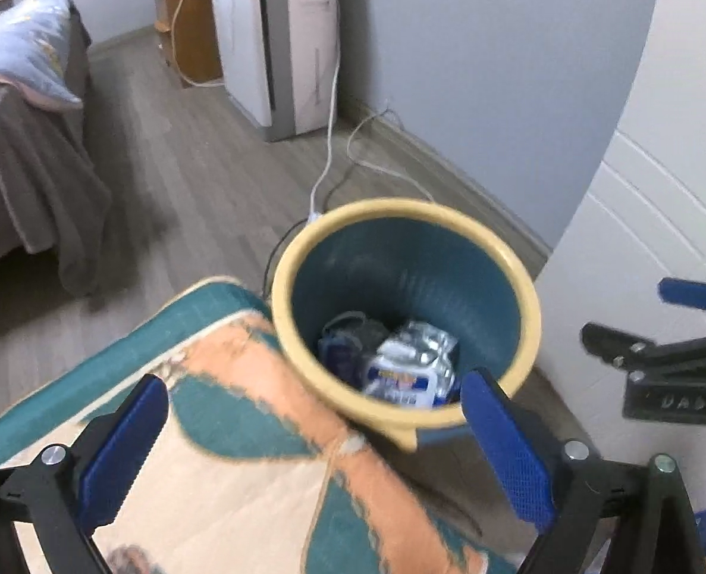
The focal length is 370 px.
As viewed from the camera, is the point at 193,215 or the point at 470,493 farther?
the point at 193,215

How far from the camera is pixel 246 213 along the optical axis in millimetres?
769

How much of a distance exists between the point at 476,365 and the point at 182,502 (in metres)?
0.361

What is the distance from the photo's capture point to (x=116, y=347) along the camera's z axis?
0.971 ft

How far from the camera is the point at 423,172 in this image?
0.855 metres

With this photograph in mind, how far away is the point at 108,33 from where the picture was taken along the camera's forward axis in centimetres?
184.6

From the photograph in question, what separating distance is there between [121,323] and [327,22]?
85.2cm

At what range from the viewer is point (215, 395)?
11.36 inches

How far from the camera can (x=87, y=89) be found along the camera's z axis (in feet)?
4.344

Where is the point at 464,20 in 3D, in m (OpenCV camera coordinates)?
(0.230, -0.503, 0.543)

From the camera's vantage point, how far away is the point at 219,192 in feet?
2.670

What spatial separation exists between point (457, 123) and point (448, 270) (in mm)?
442

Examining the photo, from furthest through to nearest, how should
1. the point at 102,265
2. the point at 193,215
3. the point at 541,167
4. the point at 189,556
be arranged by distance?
the point at 193,215, the point at 102,265, the point at 541,167, the point at 189,556

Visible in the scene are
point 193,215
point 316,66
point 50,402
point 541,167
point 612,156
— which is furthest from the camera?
point 316,66

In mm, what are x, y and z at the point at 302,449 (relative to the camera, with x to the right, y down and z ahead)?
(-37, 128, 265)

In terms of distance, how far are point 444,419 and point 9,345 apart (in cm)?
82.6

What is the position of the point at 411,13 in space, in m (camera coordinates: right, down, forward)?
(0.147, -0.595, 0.636)

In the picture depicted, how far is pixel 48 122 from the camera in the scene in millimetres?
462

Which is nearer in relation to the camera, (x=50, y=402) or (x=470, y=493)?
(x=50, y=402)

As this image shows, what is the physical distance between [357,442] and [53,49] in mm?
1055

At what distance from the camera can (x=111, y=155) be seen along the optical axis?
0.917 meters

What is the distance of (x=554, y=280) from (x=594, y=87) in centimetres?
31.4

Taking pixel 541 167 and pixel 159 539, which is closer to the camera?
pixel 159 539
